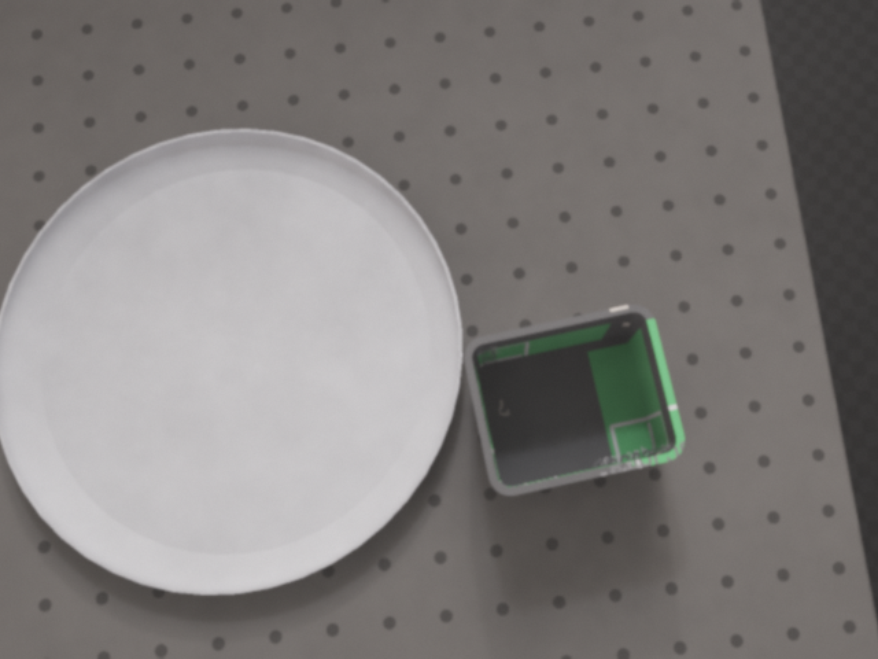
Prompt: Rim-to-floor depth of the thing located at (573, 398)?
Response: 68 millimetres

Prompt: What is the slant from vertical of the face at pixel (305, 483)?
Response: 90°

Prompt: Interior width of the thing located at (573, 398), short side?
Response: 69 millimetres

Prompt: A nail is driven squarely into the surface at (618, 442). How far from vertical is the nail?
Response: 0°

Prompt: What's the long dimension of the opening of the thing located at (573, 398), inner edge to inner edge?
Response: 86 millimetres

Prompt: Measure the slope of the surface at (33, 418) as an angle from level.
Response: 22°

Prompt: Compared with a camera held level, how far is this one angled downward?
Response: 78°

